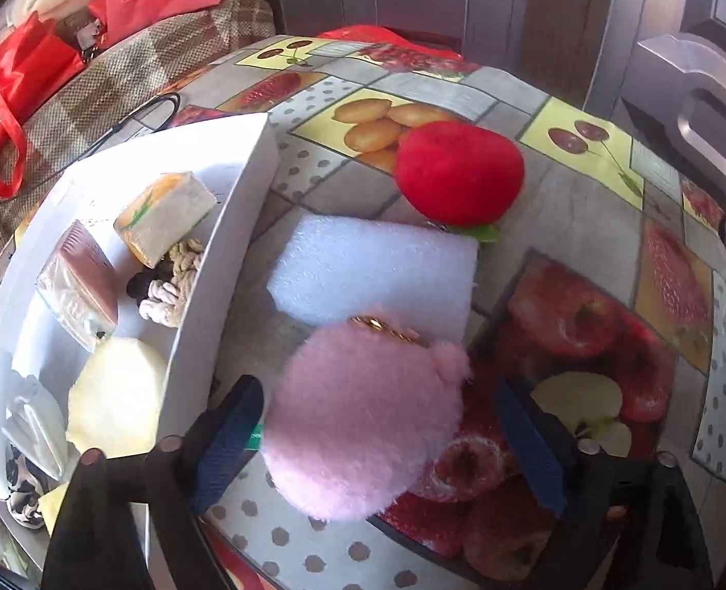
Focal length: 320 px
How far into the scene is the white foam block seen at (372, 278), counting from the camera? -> 0.135 m, roughly.
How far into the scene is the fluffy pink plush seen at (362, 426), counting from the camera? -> 0.086 m, roughly.
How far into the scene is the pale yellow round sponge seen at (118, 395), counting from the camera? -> 0.106 m, roughly.
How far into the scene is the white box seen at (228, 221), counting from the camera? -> 0.138 m, roughly.
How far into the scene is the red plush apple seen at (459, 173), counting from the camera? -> 0.133 m, roughly.
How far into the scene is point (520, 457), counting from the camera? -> 0.077 m, roughly.
